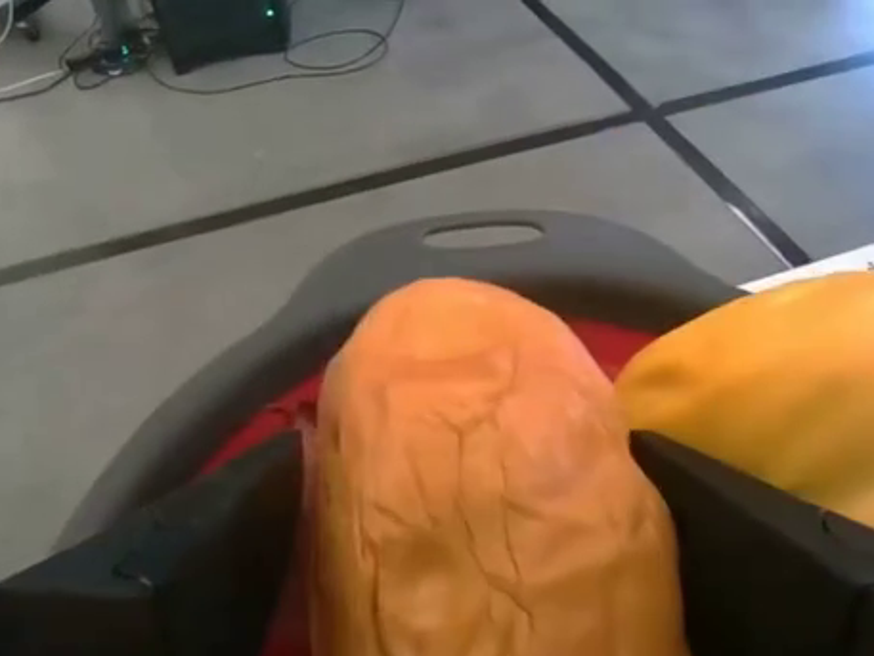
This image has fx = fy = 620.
How far must I translate sideways so my jaws align with the yellow fruit at pixel [857, 412]? Use inches. No need to be exact.

right 2 in

how about the yellow fruit at pixel [857, 412], up or down from the gripper's centerline in the gripper cam?

up

whats the distance gripper tips -> the orange fruit at pixel [482, 498]
Use inches. No need to be exact.

1 in

Depth reading at the yellow fruit at pixel [857, 412]? Use inches. No need to be exact.

3 in

